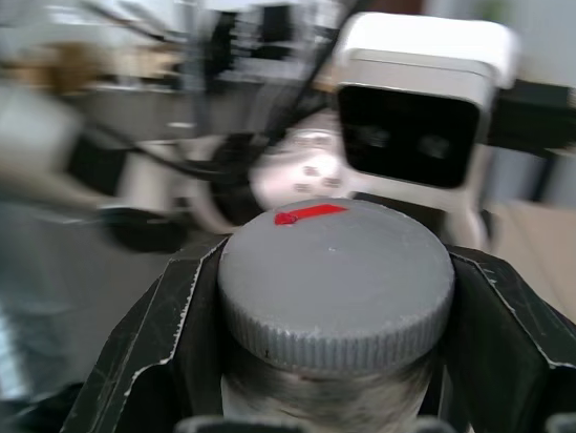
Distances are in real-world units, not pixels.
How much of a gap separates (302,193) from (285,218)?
0.450 feet

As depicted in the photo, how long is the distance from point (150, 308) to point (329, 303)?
1.21 inches

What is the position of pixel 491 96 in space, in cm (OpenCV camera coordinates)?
(5.6, -3.3, 11.2)

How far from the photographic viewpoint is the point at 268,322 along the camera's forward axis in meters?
0.070

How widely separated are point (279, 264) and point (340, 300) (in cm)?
1.5

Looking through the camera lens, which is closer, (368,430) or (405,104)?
(368,430)

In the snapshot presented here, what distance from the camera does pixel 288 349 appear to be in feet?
0.226

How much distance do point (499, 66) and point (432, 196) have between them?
0.152ft

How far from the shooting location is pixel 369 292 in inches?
2.99

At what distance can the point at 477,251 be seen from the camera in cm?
8.5

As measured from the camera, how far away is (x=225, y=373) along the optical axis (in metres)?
0.084

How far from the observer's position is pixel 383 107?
0.120 m

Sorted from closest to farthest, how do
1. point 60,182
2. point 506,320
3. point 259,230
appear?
point 506,320 < point 259,230 < point 60,182

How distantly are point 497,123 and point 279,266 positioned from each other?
0.298ft

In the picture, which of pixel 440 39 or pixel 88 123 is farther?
pixel 88 123

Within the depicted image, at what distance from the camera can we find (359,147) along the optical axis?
0.137 meters

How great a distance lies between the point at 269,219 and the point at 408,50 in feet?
0.202

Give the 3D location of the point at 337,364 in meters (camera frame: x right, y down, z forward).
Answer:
(0.008, 0.025, 0.069)

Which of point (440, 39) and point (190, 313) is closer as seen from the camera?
point (190, 313)

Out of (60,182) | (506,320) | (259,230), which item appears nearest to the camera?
(506,320)

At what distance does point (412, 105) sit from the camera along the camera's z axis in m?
0.116

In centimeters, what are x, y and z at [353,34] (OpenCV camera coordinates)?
(1.9, -5.4, 12.1)

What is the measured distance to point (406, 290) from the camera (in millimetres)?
76
